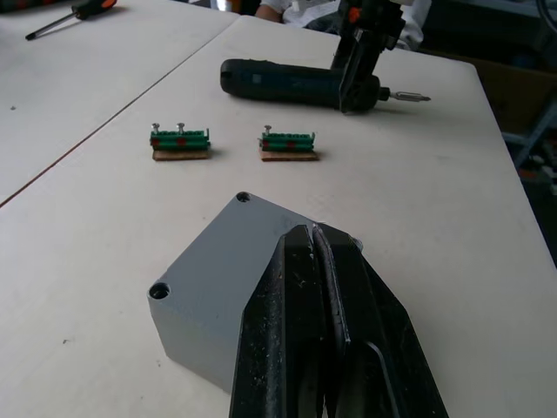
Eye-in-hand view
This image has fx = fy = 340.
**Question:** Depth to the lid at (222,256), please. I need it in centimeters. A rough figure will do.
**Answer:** 15 cm.

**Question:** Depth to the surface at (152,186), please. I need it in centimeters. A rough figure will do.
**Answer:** 26 cm.

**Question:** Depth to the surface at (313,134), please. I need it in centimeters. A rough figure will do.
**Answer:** 30 cm.

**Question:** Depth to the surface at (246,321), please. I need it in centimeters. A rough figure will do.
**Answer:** 6 cm.

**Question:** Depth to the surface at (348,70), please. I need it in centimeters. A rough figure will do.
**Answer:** 34 cm.

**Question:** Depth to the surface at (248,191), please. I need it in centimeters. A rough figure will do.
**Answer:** 27 cm.

